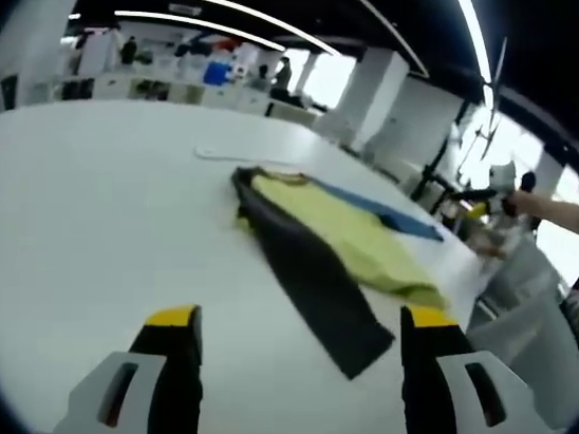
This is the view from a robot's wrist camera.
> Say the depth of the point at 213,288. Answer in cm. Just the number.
21.2
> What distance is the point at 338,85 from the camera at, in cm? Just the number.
471.2
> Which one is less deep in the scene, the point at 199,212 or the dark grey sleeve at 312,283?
dark grey sleeve at 312,283
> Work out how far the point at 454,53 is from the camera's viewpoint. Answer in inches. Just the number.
85.0
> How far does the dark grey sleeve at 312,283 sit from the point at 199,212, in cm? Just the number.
18.2
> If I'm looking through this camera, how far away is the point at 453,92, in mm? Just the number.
3130
